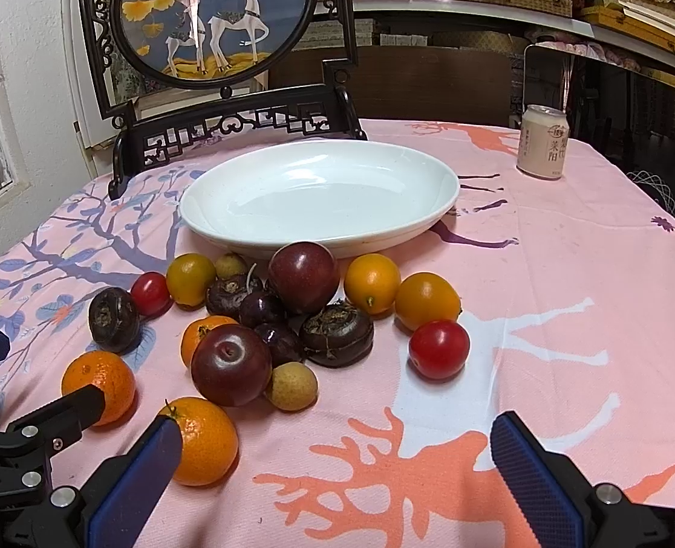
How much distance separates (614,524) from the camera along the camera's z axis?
4.7 centimetres

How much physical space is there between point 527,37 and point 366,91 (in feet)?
2.084

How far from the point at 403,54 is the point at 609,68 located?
0.677 meters

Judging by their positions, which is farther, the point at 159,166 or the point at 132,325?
the point at 159,166

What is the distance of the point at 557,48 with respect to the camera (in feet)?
2.944

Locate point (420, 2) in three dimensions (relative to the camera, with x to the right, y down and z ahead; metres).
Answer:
(0.263, -0.886, 0.946)

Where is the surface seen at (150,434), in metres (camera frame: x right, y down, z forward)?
(-0.054, 0.045, 0.089)

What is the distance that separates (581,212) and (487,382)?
0.271 meters

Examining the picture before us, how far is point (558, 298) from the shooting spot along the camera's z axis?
229 millimetres

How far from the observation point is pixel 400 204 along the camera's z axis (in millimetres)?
346

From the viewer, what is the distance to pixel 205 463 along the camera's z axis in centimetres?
13.2

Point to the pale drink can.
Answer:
(541, 143)

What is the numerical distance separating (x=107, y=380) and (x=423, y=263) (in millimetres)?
226

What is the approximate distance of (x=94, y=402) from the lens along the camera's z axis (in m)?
0.133

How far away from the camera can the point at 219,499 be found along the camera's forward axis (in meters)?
0.135

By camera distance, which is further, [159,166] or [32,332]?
[159,166]

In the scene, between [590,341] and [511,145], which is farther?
[511,145]

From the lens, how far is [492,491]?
130 millimetres
